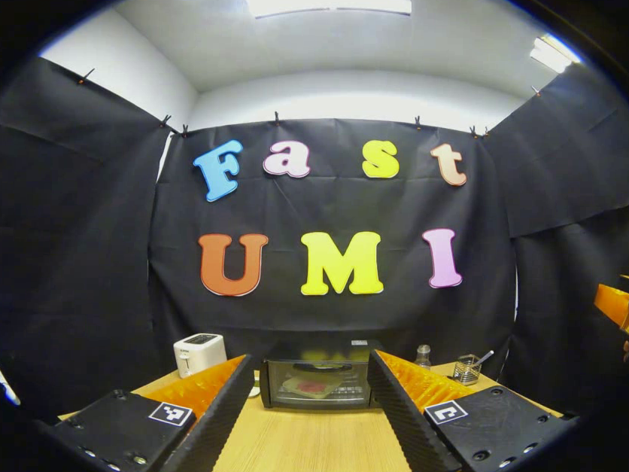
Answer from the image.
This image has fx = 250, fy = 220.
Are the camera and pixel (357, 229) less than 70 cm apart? no
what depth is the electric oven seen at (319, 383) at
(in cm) 49.6 cm
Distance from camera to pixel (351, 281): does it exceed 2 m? no
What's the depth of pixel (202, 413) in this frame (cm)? 6.4 cm
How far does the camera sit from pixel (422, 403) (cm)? 7.0 cm
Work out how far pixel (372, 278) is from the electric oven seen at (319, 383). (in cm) 57.4 cm
